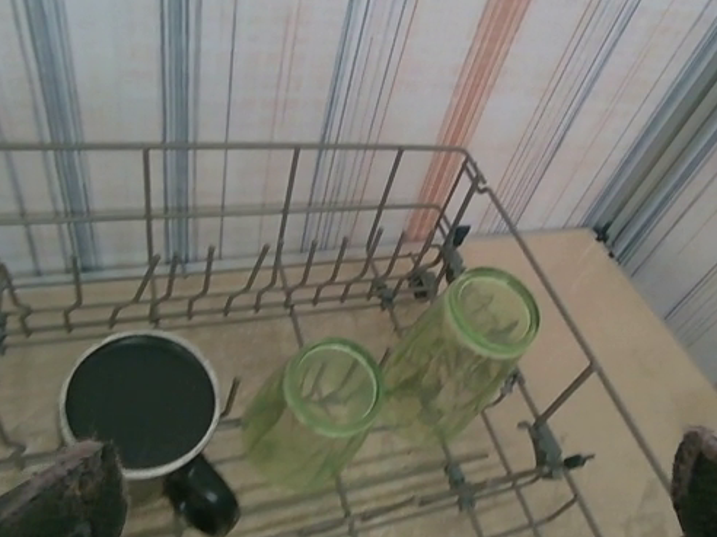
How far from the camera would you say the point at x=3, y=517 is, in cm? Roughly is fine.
7 centimeters
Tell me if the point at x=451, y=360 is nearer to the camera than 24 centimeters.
no
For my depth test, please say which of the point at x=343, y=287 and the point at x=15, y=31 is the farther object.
the point at x=343, y=287
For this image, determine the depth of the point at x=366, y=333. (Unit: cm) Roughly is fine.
54 centimeters
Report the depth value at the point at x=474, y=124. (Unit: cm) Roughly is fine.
57 centimeters
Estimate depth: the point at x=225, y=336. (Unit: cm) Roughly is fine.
50 centimeters
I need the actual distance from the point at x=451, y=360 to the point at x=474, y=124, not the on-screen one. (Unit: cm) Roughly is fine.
30 centimeters
